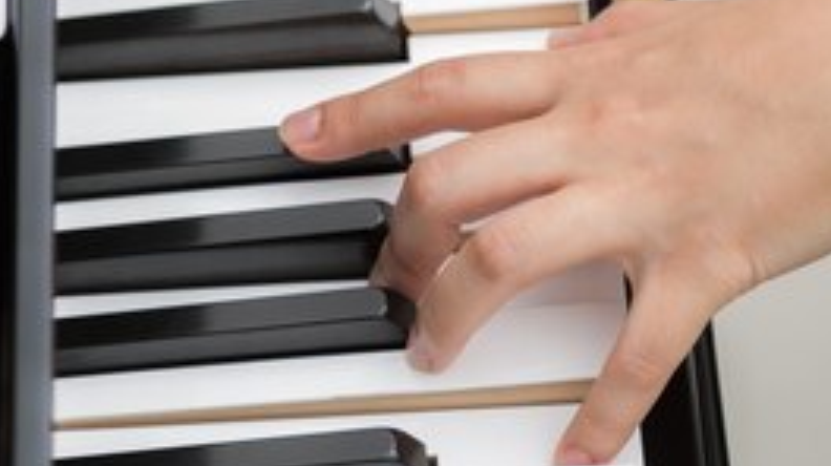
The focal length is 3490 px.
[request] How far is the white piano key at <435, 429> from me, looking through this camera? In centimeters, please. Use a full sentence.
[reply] The depth of the white piano key at <435, 429> is 88.3 centimeters.
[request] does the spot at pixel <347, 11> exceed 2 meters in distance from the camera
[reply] no
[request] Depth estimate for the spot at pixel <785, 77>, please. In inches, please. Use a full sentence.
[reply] The estimated depth of the spot at pixel <785, 77> from the camera is 34.8 inches.
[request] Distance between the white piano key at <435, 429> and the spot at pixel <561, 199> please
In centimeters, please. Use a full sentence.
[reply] The spot at pixel <561, 199> lies at a distance from the white piano key at <435, 429> of about 6.7 centimeters.
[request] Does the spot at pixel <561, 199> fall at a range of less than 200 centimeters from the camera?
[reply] yes
